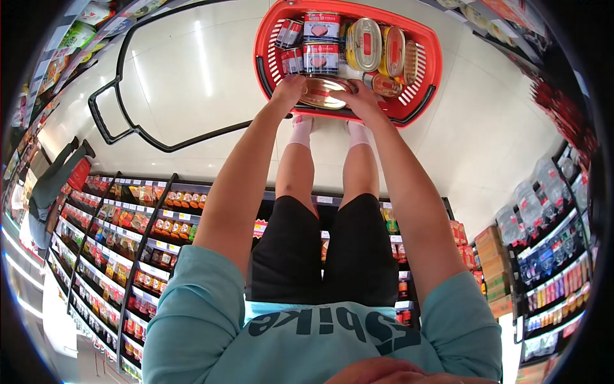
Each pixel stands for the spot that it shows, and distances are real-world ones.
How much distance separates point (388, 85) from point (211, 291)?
63.8cm

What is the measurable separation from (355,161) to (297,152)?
20.4 cm

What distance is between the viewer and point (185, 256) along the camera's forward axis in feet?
0.681

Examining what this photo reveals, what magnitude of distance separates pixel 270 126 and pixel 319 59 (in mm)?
250

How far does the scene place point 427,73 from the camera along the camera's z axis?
379 millimetres

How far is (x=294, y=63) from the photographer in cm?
44.1

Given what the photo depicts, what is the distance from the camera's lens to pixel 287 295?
0.416 metres

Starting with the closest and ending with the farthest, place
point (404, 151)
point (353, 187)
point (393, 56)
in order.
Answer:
point (404, 151) → point (393, 56) → point (353, 187)

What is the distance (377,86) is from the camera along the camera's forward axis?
461 millimetres

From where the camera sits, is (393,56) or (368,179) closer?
(393,56)

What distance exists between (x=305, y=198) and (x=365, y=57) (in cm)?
43.3

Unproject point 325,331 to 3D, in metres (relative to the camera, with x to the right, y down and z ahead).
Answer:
(0.025, 0.156, 0.188)

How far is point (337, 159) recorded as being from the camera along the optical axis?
1.017 metres

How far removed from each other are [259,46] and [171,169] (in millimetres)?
1281

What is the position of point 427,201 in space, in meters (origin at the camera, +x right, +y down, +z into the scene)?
(0.199, 0.006, 0.273)

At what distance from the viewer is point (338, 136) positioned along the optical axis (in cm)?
95.3

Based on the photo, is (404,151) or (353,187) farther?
(353,187)

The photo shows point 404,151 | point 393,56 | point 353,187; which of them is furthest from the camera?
point 353,187

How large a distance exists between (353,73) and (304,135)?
332mm

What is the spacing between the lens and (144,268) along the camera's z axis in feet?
2.913

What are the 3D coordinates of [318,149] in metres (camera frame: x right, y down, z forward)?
(0.075, -0.257, 1.032)

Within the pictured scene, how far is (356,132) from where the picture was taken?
74.5 cm
